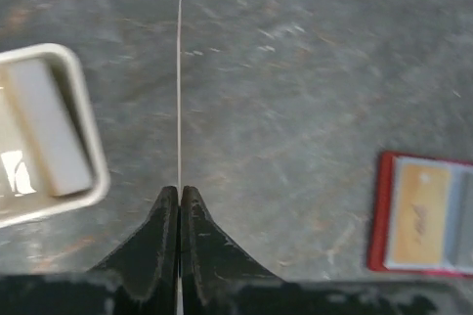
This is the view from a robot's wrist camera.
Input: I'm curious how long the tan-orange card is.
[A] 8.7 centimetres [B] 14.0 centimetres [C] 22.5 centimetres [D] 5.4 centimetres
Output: A
